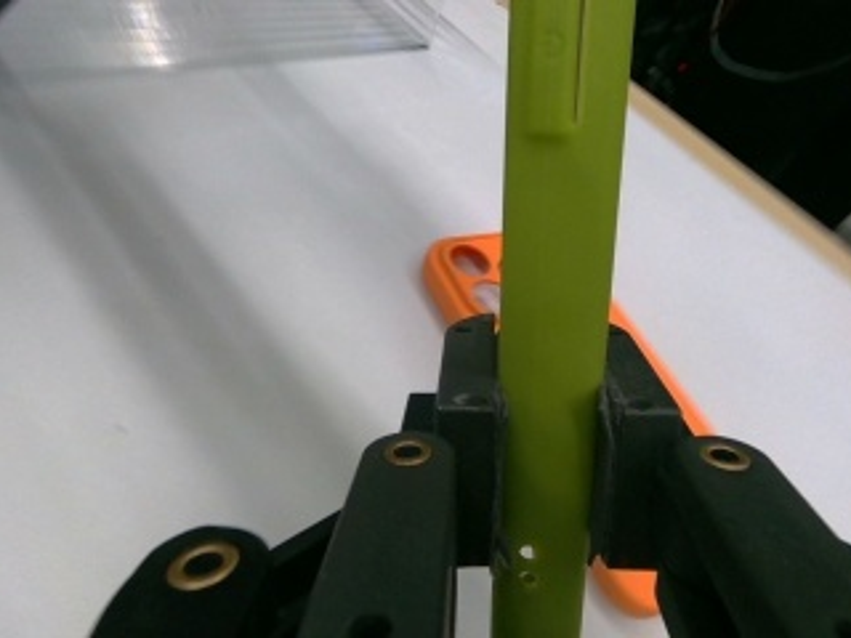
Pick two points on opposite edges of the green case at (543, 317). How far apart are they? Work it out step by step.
Real span ~ 1.4 cm
Edge pixels: (501, 316), (607, 320)
Span in the image = sqrt((607 - 501)**2 + (320 - 316)**2) = 106 px
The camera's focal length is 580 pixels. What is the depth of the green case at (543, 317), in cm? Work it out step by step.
Depth = focal length * real span / span in the image = 580 * 1.4 / 106 = 7.7 cm
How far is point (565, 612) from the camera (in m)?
0.09
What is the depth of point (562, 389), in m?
0.08
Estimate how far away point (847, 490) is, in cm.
23.8
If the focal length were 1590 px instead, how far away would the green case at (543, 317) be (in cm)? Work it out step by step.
Depth = focal length * real span / span in the image = 1590 * 1.4 / 106 = 21.0 cm
